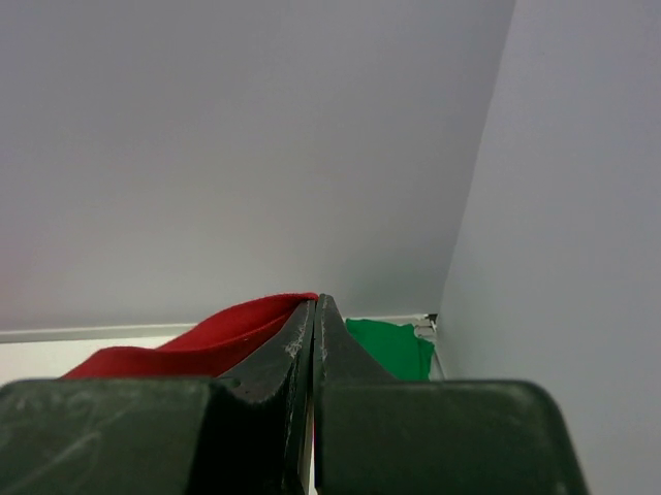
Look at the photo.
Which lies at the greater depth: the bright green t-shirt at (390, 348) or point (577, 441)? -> The bright green t-shirt at (390, 348)
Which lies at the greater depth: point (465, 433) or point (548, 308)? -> Point (548, 308)
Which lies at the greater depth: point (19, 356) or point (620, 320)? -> Point (19, 356)
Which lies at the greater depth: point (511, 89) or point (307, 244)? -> Point (307, 244)
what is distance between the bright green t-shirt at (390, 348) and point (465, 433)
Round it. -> 85 cm
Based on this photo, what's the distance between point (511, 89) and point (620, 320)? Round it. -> 38 cm
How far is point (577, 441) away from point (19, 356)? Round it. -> 103 cm
